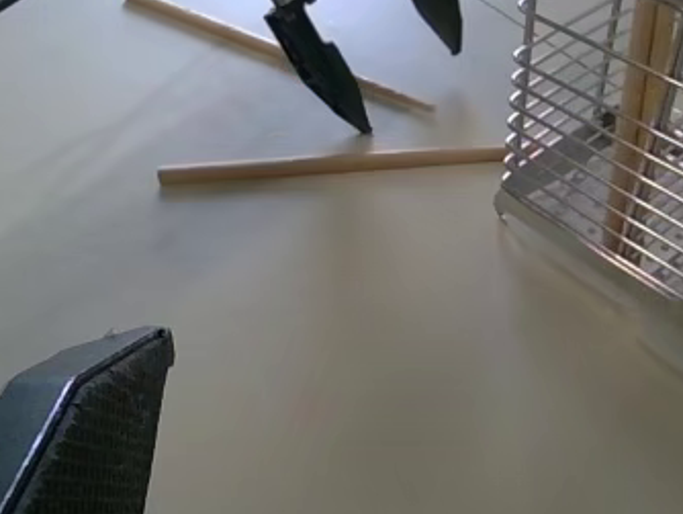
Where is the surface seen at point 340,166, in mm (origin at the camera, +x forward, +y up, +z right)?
(402, 44, 0)

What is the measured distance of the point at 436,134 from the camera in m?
0.423

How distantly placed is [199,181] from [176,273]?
6.1cm

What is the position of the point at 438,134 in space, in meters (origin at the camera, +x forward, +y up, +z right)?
(0.423, 0.063, 0.050)

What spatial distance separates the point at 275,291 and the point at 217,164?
8.7 centimetres

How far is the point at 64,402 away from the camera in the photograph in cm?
7.4

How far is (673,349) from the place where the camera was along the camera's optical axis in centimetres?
31.0

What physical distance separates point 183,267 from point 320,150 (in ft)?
0.328

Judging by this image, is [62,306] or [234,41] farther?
[234,41]

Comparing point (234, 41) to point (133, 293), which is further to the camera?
point (234, 41)

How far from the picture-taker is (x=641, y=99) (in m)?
0.292

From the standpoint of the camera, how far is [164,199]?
396mm

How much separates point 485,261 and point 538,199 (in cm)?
4.0

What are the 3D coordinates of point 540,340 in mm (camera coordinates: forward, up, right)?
(322, -34, 80)

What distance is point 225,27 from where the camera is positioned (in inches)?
19.48

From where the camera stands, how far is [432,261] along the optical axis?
0.359 metres

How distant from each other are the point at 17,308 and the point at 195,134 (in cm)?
13.5

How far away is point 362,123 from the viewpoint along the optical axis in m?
0.420

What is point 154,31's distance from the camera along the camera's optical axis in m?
0.504

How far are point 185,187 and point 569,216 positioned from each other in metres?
0.184
